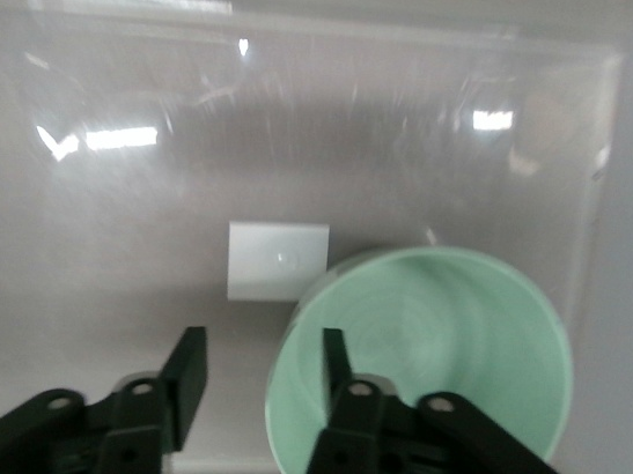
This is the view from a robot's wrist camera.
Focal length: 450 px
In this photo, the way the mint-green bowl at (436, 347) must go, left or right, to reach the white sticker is left.
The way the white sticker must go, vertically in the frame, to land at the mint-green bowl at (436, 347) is down.
